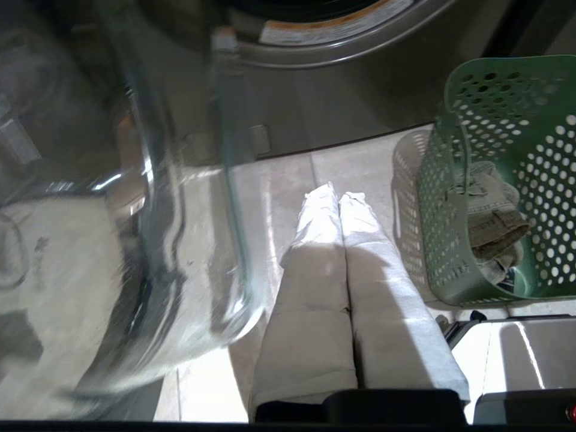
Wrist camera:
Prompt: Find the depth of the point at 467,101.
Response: about 67.5 cm

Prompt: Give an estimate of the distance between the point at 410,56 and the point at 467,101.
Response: about 12.8 cm

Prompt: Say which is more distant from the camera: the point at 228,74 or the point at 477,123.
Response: the point at 477,123

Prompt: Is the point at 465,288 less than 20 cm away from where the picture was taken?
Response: nope

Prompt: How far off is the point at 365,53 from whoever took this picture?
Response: about 63.1 cm

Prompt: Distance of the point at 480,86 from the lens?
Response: about 64.3 cm

